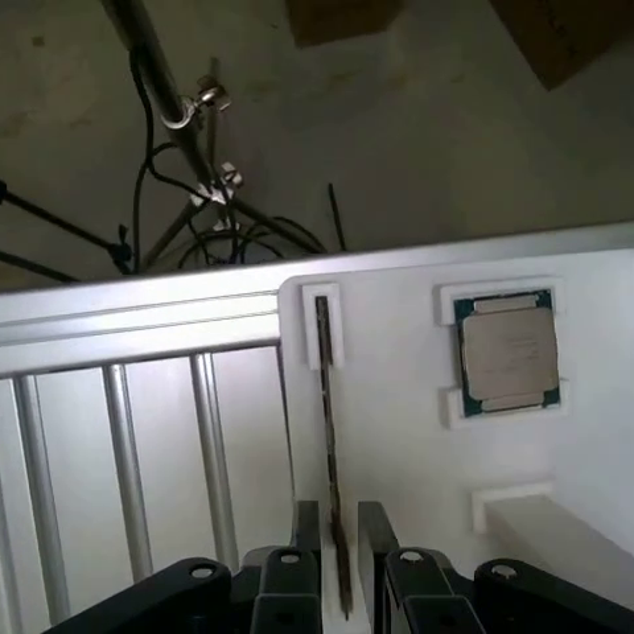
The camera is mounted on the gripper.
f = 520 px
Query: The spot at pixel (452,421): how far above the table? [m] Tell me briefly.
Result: It's 0.016 m up.
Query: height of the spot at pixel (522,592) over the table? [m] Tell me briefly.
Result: It's 0.154 m up.
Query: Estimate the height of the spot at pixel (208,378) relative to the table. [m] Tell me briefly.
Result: It's 0.000 m up.
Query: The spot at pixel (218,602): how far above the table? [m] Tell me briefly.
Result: Its height is 0.146 m.
